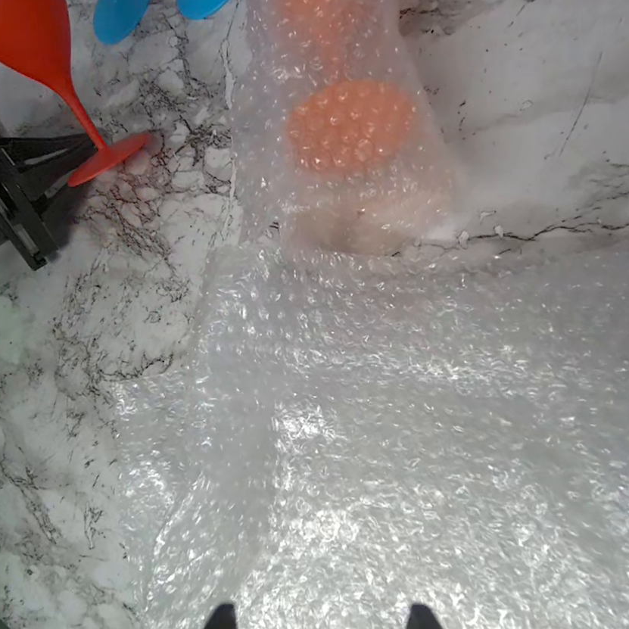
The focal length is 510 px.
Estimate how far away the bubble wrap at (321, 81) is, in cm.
27.7
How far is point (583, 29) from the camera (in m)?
0.28
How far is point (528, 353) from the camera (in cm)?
25.8
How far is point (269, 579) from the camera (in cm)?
27.8
